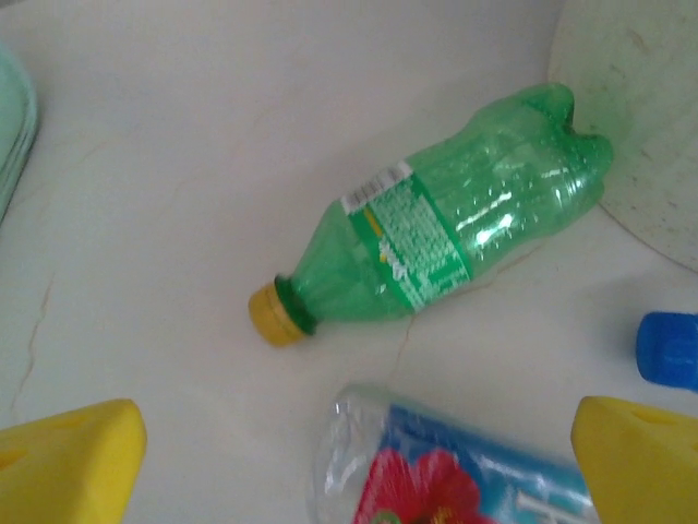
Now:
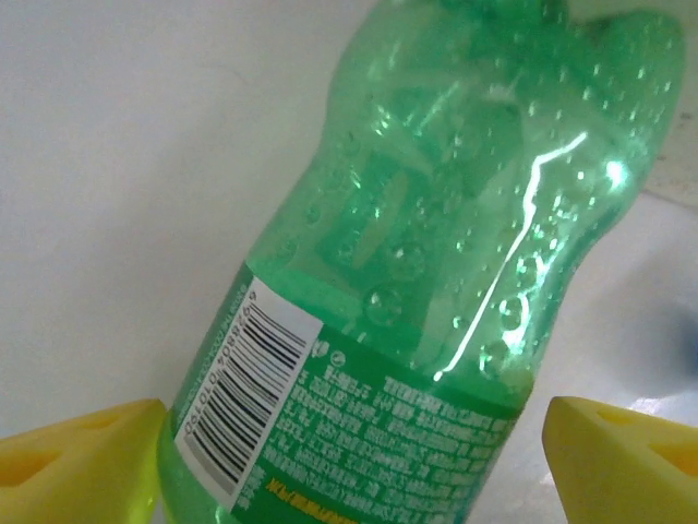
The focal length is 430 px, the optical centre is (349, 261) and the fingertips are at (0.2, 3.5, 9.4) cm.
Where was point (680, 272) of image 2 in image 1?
[642, 292]
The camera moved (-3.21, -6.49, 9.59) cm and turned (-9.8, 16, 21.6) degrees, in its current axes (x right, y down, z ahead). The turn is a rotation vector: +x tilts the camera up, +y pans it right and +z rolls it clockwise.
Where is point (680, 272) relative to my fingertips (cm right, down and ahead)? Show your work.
Match in image 1: (642, 292)
Lens distortion: small
With the camera's turn undone = (642, 292) rotated by (9.8, -16, -21.6) degrees = (476, 143)
Parallax in x = 476 - 680 = -204 px
Pixels from centre = 476 - 349 = 127 px
Depth = (focal length * move right - pixels from centre * move ahead) / parallax = (430 * (-3.21) - 127 * 9.59) / (-204) = (-1380.3 - 1217.93) / (-204) = -2598.23 / (-204) = 12.7 cm
Right of the camera = (x - centre x) * depth / focal length = (680 - 349) * 12.7 / 430 = 9.8 cm
Down from the camera = (y - centre y) * depth / focal length = (272 - 261) * 12.7 / 430 = 0.3 cm
Offset = (right, down, depth) - fingertips = (9.8, 0.3, 12.7) - (0.2, 3.5, 9.4) = (9.6, -3.2, 3.3) cm
Is that point where the fingertips would close? no
